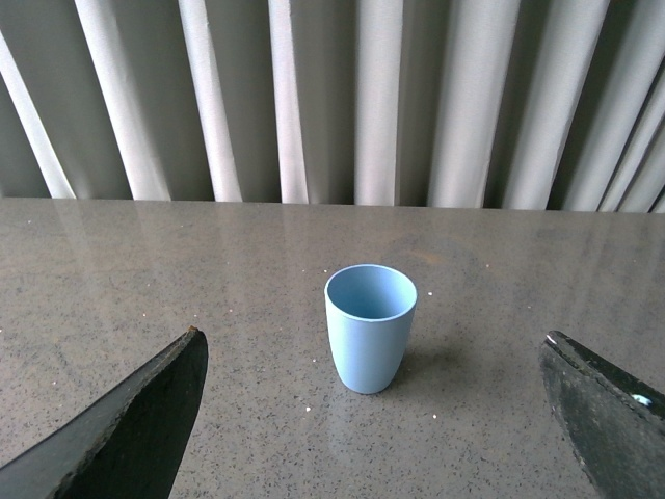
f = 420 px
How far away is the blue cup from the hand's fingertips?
22.2cm

